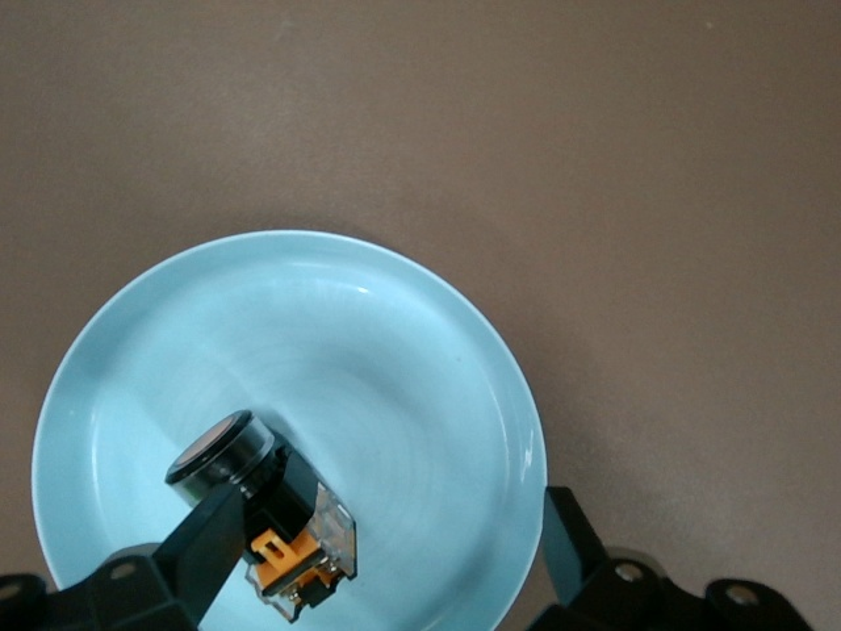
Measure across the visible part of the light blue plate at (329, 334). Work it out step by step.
True size ≈ 18.2 cm
Edge pixels: (51, 384), (546, 474)
Apparent size = √((546 − 51)² + (474 − 384)²) = 503 px
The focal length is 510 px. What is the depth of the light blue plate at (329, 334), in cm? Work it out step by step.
Distance = focal length × true size ÷ apparent size = 510 × 18.2 ÷ 503 = 18.5 cm
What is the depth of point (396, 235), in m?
0.200
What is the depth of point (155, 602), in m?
0.090
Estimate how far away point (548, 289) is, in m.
0.204
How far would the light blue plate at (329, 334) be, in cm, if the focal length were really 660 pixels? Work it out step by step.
Distance = focal length × true size ÷ apparent size = 660 × 18.2 ÷ 503 = 23.9 cm
